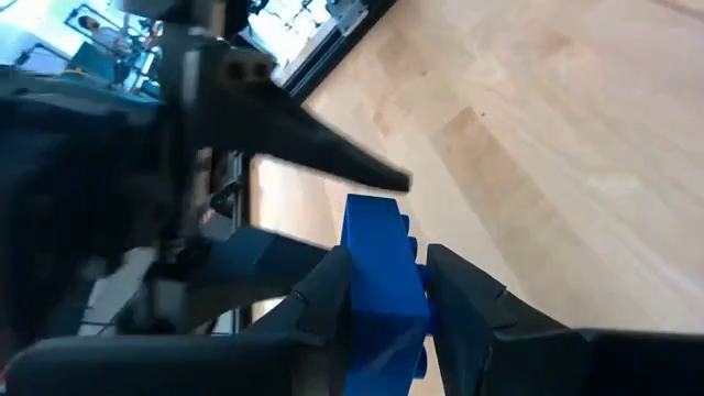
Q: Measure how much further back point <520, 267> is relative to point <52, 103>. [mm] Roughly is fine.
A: It's 126mm farther away.
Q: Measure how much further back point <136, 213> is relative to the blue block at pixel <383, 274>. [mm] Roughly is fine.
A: It's 35mm farther away.
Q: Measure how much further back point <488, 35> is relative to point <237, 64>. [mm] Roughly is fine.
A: It's 235mm farther away.
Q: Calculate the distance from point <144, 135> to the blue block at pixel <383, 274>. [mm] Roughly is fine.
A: 96mm
